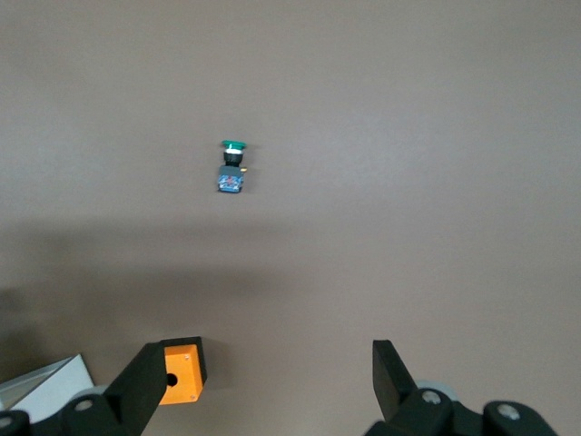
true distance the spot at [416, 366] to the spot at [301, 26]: 23 inches
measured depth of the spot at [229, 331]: 23 inches
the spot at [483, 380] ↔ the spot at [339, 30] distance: 25 inches
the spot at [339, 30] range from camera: 21 inches
